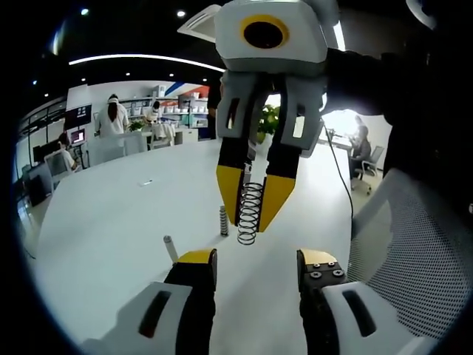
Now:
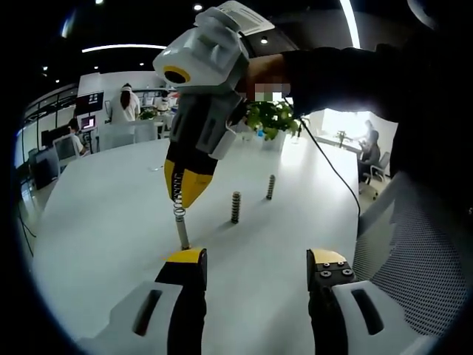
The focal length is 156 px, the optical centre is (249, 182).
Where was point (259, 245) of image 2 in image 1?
[251, 256]
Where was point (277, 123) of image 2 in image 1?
[264, 126]
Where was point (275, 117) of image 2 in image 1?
[262, 121]
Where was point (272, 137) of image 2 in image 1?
[260, 142]
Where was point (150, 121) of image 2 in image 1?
[138, 132]
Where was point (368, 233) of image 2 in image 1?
[362, 234]
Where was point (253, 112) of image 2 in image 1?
hidden
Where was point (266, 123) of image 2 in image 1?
hidden
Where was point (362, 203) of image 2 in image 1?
[355, 199]
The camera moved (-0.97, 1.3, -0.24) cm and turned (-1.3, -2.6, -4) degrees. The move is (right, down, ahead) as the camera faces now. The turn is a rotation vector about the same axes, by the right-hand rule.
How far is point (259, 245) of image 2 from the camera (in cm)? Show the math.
Same point in image 1: (251, 256)
Lens distortion: too large to triangulate
Estimated depth ≈ 23.2 cm
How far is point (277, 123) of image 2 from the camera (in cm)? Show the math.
Same point in image 1: (264, 126)
Lens distortion: small
Corrected for the turn = (264, 126) rotated by (1.3, 2.6, 4) degrees = (275, 123)
Parallax in x = 275 − 277 = -2 px, too small to triangulate
Estimated depth ≈ 82.9 cm
